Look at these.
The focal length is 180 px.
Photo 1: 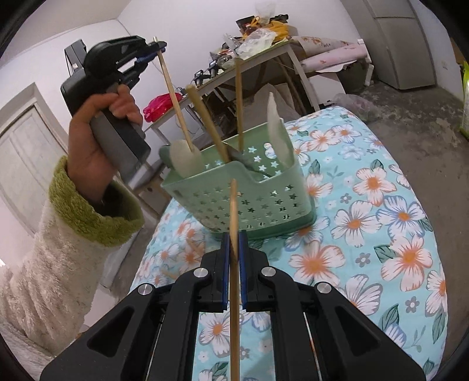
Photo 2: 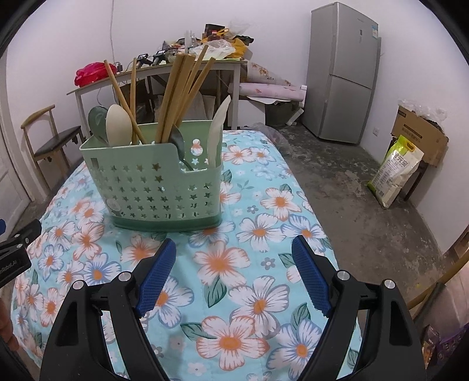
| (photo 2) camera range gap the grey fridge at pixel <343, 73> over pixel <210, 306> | 105.3 cm |
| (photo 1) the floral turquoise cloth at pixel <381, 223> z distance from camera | 16.1 cm |
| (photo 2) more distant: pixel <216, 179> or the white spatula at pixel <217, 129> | pixel <216, 179> |
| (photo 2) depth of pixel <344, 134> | 168.1 cm |
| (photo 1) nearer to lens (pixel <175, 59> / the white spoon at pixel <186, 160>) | the white spoon at pixel <186, 160> |
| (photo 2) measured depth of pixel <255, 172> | 34.5 cm |
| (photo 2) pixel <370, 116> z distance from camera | 150.6 cm |
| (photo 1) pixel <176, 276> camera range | 29.1 cm |
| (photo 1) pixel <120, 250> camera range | 154.4 cm |
